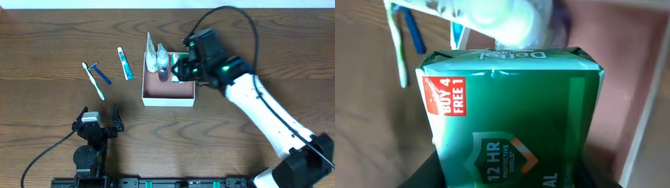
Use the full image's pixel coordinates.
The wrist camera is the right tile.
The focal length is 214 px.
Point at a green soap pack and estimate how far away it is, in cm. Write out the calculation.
Position in the image: (514, 120)
Opposite edges: (430, 126), (590, 123)
Size in pixels = sqrt((590 - 430)^2 + (126 - 123)^2) = 160 px
True size ≈ 4.9 cm
Depth = focal length * true size / size in pixels = 214 * 4.9 / 160 = 6.6 cm
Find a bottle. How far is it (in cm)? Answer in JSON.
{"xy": [508, 19], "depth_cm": 16.8}
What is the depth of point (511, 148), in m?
0.067
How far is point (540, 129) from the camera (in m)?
0.065
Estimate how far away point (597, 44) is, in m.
0.265
